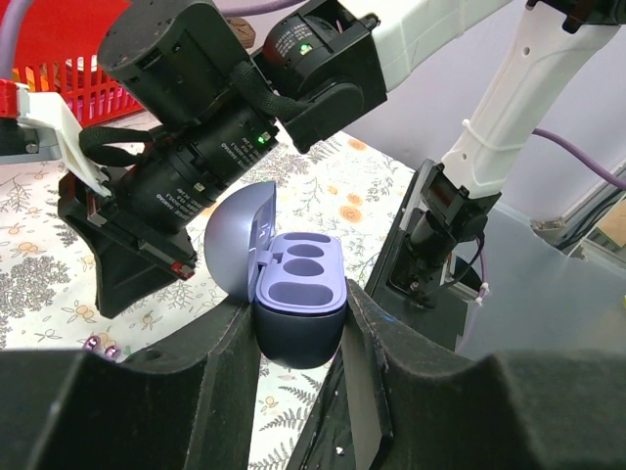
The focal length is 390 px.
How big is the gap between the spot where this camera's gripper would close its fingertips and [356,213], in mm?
454

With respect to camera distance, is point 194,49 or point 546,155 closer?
point 194,49

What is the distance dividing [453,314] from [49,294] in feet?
1.52

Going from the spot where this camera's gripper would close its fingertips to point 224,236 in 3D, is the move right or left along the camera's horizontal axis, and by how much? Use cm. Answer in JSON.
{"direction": "left", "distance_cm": 2.0}

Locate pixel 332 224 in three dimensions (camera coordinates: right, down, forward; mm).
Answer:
(39, -20, 555)

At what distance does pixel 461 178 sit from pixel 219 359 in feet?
1.40

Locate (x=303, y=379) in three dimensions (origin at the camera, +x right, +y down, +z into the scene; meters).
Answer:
(-0.002, 0.139, 0.377)

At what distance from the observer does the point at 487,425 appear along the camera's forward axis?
3.7 cm

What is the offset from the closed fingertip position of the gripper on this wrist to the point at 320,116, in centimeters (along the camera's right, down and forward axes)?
(1.1, -9.6, 9.5)

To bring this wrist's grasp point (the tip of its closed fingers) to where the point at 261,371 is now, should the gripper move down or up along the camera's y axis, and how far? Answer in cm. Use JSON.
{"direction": "down", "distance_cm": 11.0}

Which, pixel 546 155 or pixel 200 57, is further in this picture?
pixel 546 155

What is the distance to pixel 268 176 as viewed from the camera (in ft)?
1.92

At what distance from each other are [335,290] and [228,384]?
43mm

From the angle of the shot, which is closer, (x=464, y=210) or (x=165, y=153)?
(x=165, y=153)

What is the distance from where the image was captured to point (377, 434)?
0.07m

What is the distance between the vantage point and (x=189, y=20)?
19.5 cm

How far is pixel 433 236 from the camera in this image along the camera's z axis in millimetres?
516

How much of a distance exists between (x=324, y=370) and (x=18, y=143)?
12.45 inches

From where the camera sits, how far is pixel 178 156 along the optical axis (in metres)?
0.25

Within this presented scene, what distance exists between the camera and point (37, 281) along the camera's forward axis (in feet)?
1.18

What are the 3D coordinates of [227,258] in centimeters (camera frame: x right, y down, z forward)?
(-2.1, 0.5, 10.3)

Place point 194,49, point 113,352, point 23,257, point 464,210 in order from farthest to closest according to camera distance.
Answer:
point 464,210, point 23,257, point 113,352, point 194,49

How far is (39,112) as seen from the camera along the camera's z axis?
214 mm

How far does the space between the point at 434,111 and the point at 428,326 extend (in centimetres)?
44.3

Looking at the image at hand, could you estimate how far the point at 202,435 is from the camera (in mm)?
63

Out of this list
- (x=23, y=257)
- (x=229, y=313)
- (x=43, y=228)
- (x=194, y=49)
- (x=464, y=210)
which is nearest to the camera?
(x=229, y=313)

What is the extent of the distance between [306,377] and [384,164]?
47.2 cm
